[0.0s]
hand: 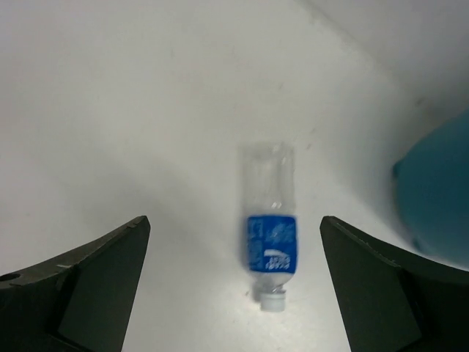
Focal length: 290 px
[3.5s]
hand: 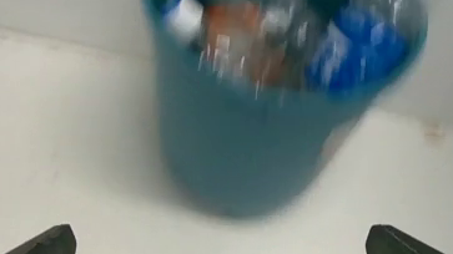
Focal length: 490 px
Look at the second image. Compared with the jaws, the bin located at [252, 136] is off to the right.
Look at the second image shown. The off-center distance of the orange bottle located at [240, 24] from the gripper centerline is 19 millimeters to the right.
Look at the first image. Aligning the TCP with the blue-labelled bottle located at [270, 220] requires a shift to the right.
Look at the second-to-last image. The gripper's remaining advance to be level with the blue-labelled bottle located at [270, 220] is 111 millimeters.
